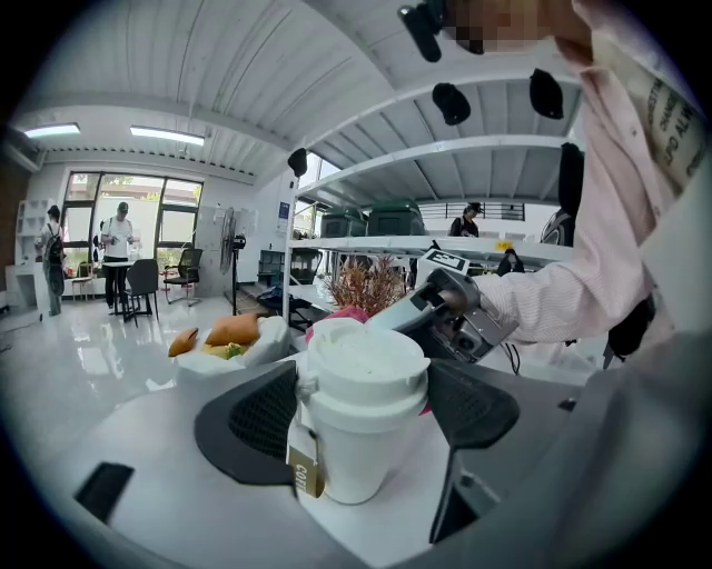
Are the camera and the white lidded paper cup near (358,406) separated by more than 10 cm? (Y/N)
N
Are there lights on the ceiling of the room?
Yes, there are.
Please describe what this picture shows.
A fisheye view shows a gripper around a white lidded cup, with a person in a pink sleeve holding a device nearby and a bright room with metal shelving and several people in the background.
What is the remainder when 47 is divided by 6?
The remainder is 5.
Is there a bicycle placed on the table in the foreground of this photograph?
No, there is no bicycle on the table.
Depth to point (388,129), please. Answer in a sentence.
The camera sees point (388,129) at a depth of 91.6 cm.
